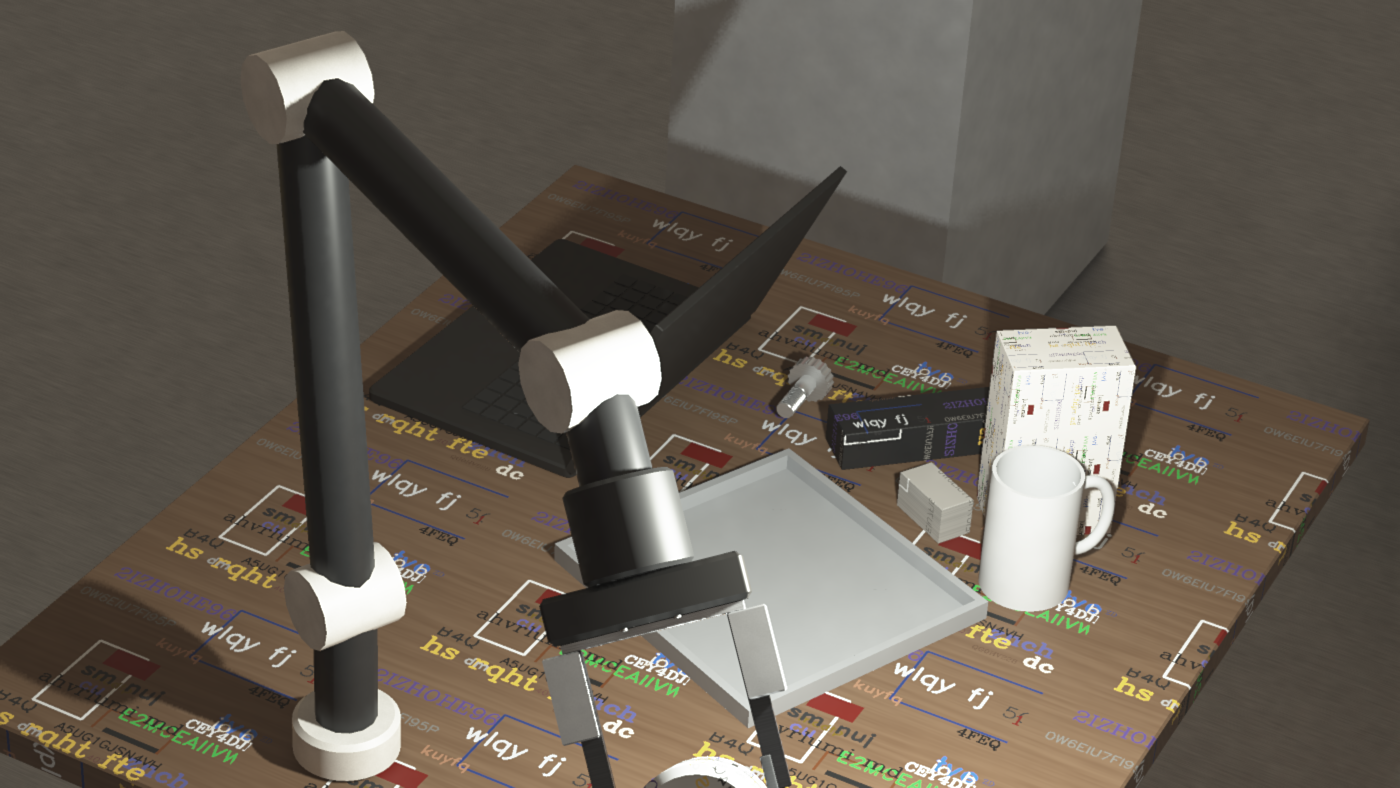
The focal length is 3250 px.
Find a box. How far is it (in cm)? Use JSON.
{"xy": [1061, 403], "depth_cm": 262.0}
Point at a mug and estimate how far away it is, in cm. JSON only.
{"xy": [1036, 526], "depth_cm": 256.4}
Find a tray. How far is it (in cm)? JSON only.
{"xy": [808, 584], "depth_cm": 262.1}
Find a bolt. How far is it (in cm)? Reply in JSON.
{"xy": [805, 385], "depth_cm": 281.7}
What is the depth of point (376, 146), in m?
2.10
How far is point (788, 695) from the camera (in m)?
2.48
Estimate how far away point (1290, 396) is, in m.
2.89
